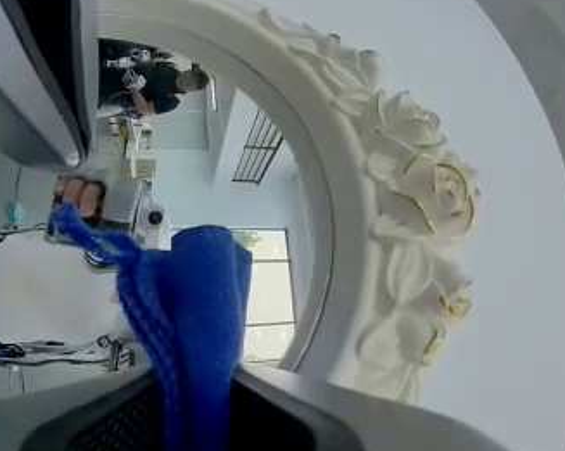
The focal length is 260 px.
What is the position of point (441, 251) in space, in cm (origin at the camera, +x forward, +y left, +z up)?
(13.3, -8.2, -1.3)

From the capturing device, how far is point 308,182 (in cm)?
19.4

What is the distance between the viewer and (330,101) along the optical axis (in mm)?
169

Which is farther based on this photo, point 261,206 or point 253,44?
point 261,206

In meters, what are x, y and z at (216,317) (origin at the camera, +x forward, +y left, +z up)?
(0.087, 0.022, -0.033)

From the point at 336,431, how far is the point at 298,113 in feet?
0.629

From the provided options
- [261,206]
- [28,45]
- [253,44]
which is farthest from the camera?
[261,206]

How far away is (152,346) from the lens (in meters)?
0.081

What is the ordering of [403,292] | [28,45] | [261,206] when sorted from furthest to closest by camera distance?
[261,206]
[403,292]
[28,45]

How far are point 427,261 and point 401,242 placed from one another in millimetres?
16

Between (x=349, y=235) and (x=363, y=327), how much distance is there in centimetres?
5.0

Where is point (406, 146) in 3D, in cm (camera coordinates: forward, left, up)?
(15.1, -7.3, 4.5)

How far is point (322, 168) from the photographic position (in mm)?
180

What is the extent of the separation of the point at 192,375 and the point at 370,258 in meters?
0.097

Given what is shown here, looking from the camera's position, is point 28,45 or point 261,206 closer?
point 28,45

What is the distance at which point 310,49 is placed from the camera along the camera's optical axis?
177 mm

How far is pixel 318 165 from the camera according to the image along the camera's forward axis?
18.4 cm

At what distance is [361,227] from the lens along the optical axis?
142 mm

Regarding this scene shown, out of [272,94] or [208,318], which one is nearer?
[208,318]

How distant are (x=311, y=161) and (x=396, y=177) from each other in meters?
0.063

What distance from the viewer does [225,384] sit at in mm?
80

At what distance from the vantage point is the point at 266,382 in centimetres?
8.2

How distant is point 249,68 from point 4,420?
0.828ft
